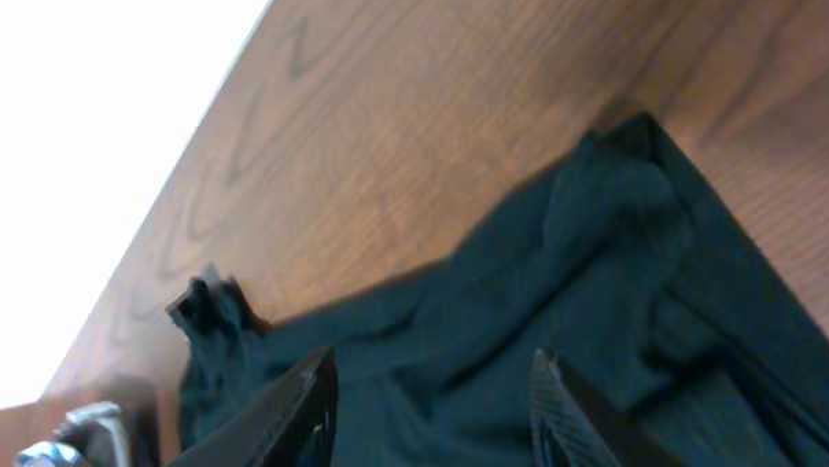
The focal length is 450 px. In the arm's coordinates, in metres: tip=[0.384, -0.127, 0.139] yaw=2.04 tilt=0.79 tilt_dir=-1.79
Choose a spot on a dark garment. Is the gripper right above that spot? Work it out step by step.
Dark garment: at (611, 272)
Where the gripper would land: (623, 305)
Gap right in the image ≈ -0.006 m
Gap up in the image ≈ 0.015 m
Image right, in the arm's axes = (cos(yaw), sin(yaw)) = (cos(2.04), sin(2.04)) = (-0.452, 0.892)
Image up, in the arm's axes = (-sin(yaw), cos(yaw)) = (-0.892, -0.452)
Move = gap right × image right + gap up × image up = -0.006 × (-0.452, 0.892) + 0.015 × (-0.892, -0.452) = (-0.011, -0.012) m
New position = tip + move = (0.384, -0.127) + (-0.011, -0.012) = (0.373, -0.139) m
Distance to move = √((-0.011)² + (-0.012)²) = 0.016 m
Lined up (within 0.02 m)? 0.016 < 0.02, so yes
